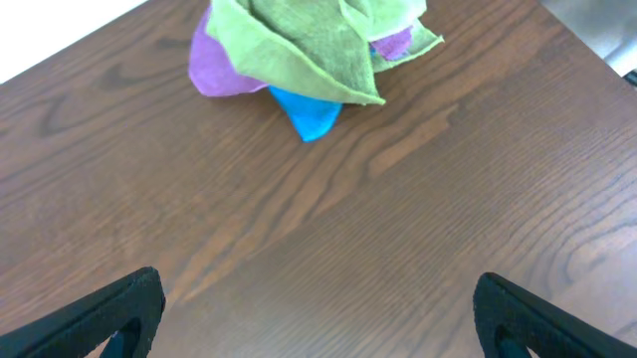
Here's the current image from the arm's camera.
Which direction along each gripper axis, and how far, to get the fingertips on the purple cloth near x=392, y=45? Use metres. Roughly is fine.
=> right by 0.07 m, up by 0.06 m and forward by 0.25 m
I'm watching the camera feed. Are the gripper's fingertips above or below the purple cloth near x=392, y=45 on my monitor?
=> below
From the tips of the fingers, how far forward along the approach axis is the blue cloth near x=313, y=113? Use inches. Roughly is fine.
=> roughly 10 in
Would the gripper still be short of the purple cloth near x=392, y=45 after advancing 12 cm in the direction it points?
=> yes
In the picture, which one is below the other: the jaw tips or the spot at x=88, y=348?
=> the spot at x=88, y=348
